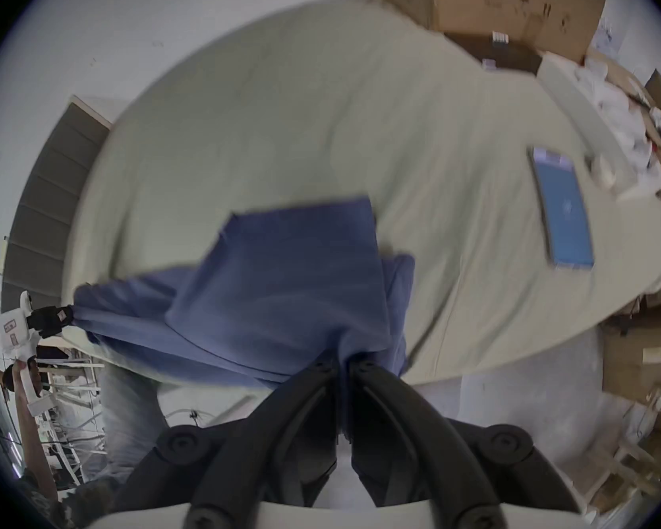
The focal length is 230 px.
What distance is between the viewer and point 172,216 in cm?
29.3

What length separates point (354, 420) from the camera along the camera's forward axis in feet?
0.275

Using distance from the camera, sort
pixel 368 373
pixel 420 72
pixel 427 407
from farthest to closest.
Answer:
1. pixel 420 72
2. pixel 368 373
3. pixel 427 407

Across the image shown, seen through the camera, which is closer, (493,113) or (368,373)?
(368,373)

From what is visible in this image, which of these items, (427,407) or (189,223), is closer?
(427,407)

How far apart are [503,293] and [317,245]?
188 mm

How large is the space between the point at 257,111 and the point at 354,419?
40.4 cm

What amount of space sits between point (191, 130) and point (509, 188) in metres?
0.533

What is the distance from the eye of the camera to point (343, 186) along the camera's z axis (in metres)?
0.233

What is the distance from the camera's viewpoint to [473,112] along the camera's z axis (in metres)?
0.215

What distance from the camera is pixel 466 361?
0.171m

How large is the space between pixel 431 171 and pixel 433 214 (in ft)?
0.170

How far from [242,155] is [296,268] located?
19.4 centimetres

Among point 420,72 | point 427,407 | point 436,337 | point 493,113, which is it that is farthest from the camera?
point 420,72

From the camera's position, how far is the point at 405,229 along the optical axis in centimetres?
20.7

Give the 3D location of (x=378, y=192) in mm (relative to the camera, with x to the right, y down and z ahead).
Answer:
(49, -75, 222)

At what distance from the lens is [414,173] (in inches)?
8.53

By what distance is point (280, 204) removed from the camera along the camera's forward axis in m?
0.246

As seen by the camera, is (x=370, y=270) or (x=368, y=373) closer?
(x=368, y=373)

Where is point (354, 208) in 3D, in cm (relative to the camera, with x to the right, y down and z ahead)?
(2.4, -5.6, 22.2)

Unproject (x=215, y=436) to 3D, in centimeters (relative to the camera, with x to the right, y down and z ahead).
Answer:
(-3.6, 5.2, 5.0)

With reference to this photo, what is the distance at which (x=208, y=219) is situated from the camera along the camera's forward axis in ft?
0.884

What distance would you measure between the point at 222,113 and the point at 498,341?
1.731ft
